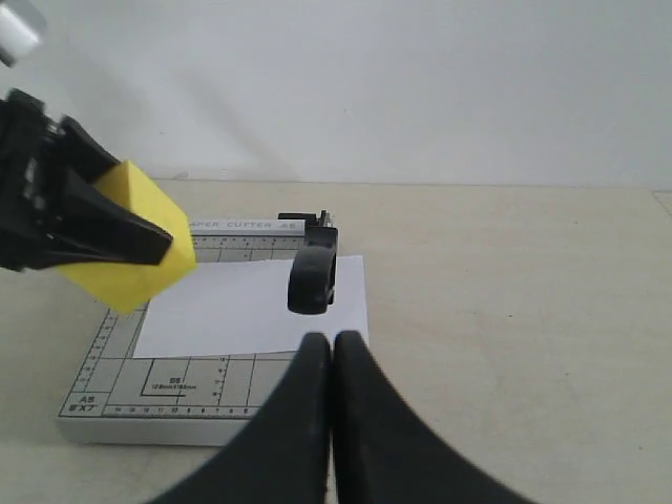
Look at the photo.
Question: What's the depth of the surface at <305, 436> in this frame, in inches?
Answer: 2.9

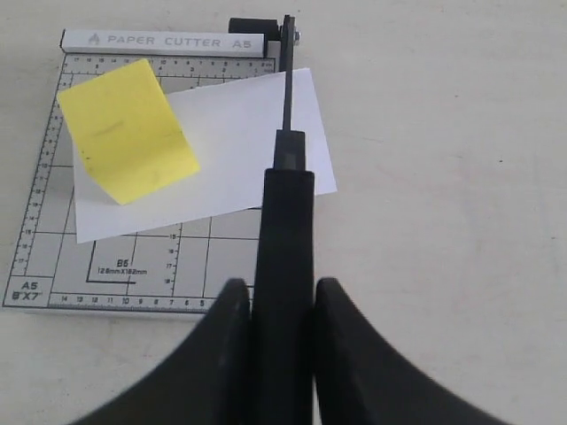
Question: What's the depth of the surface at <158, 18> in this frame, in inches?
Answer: 16.8

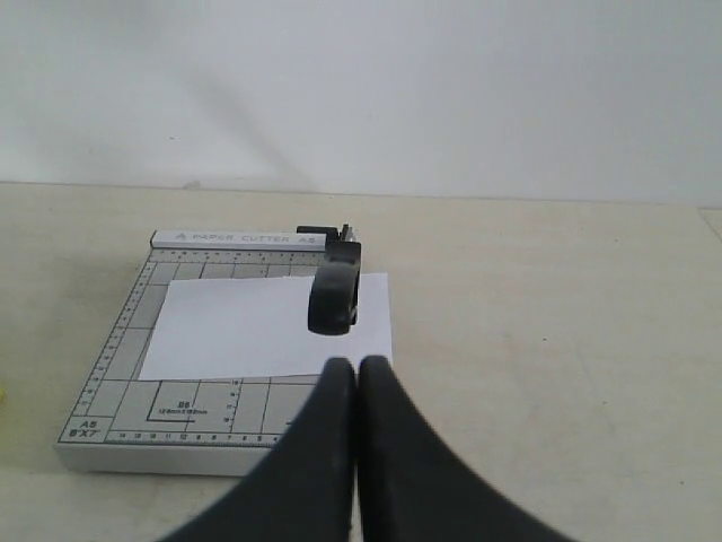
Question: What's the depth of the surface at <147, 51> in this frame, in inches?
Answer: 22.7

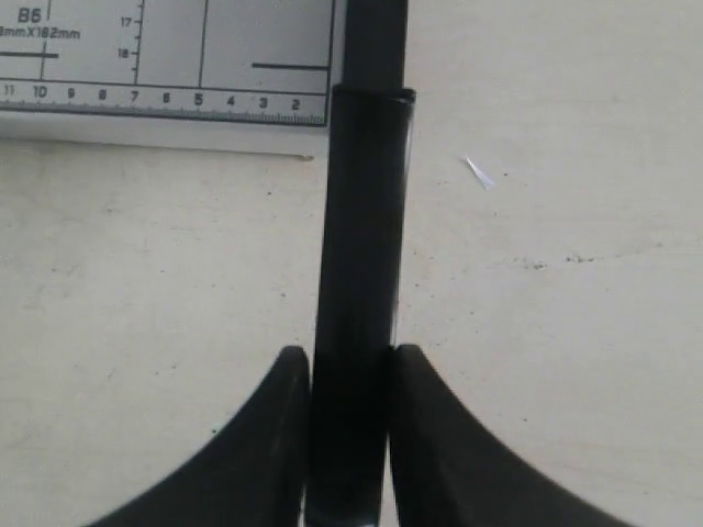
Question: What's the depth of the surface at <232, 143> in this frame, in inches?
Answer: 7.5

